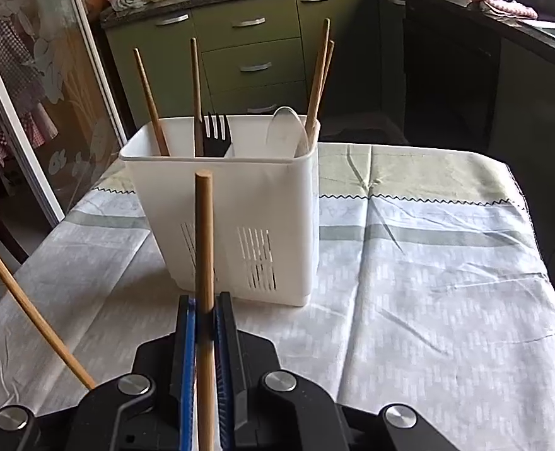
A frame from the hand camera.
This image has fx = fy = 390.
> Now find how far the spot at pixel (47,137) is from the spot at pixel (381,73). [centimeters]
155.3 centimeters.
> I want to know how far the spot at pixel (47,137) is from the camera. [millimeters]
933 millimeters.
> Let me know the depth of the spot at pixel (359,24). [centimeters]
162.4 centimeters.
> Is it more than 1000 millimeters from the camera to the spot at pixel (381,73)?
Yep.
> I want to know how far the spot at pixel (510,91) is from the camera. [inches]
35.3 inches.
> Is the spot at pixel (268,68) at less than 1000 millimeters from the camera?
Nope.
